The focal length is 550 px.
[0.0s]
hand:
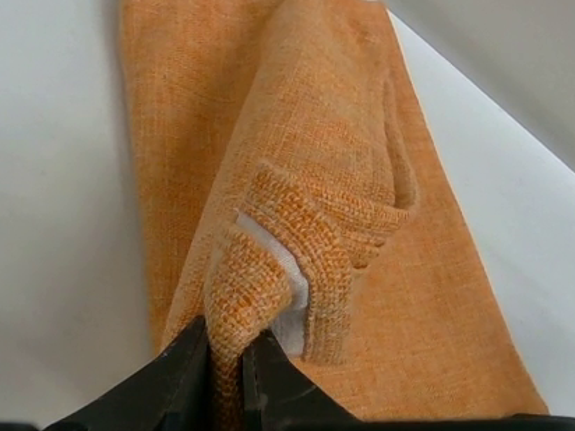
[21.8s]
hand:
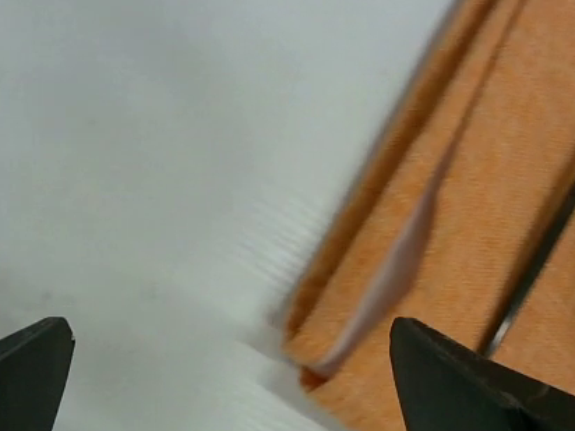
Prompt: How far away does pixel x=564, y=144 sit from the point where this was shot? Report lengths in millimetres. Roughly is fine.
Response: 268 mm.

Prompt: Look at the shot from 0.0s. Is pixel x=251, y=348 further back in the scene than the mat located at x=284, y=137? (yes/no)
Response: No.

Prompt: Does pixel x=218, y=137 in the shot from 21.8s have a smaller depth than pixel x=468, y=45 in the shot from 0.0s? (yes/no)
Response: Yes.

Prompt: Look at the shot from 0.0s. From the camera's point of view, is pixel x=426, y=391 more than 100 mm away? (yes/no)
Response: Yes.

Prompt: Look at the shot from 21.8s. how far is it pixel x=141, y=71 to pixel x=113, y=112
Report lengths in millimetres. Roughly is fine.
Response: 21 mm.

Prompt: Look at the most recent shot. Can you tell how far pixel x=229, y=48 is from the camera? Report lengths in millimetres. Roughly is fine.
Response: 238 mm.

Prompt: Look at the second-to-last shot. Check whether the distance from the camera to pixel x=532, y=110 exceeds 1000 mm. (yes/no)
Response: No.

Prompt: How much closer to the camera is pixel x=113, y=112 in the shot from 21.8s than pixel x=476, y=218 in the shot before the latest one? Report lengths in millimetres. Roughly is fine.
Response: 246 mm.

